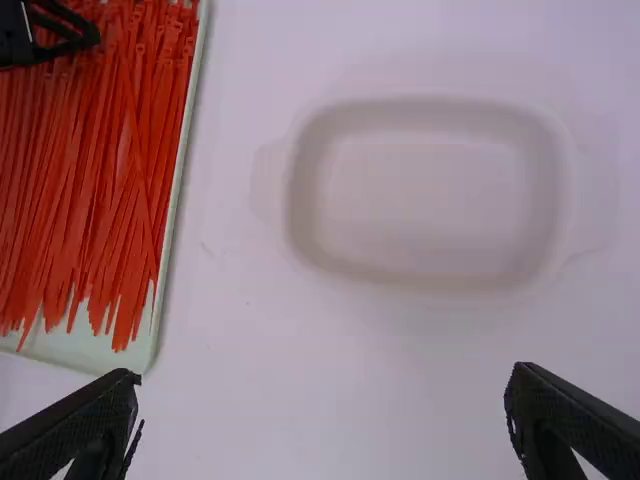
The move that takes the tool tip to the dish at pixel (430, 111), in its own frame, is 78mm right, 36mm up and 229mm forward.
